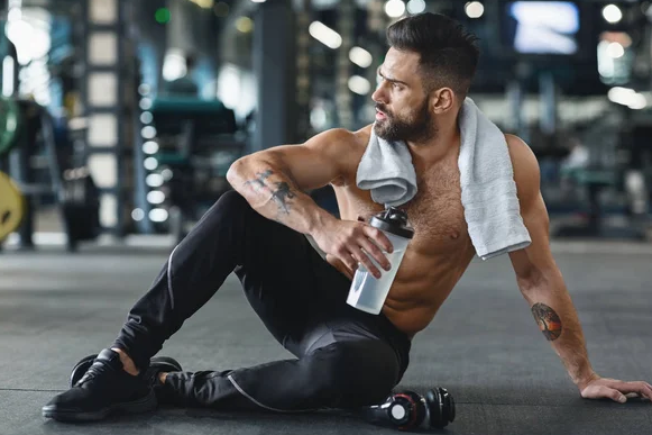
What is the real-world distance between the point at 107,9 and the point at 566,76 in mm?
5524

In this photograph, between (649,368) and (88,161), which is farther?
(88,161)

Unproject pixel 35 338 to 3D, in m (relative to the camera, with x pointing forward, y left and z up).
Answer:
(2.85, 0.87, -0.36)

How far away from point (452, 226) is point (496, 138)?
0.64 feet

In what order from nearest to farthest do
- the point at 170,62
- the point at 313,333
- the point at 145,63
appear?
the point at 313,333, the point at 145,63, the point at 170,62

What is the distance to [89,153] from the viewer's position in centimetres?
735

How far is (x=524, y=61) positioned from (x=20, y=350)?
7420mm

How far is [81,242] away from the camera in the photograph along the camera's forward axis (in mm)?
6536

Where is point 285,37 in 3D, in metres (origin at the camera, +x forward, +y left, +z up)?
(6.53, 0.28, 1.23)

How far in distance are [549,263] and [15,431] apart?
3.52ft

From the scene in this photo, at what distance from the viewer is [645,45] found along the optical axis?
15.1 meters

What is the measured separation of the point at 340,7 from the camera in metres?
12.5

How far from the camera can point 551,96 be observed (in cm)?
1128

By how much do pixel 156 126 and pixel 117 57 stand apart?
1.24 meters

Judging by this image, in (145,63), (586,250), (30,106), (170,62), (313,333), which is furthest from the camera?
(170,62)

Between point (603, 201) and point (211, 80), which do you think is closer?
point (603, 201)

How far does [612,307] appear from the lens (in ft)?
12.6

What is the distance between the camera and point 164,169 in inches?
264

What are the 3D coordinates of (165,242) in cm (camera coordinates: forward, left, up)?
(724, 122, -19)

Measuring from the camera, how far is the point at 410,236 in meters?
1.58

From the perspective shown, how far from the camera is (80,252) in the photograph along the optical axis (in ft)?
20.7

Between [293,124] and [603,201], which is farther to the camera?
[603,201]

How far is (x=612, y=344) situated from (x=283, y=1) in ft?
14.0
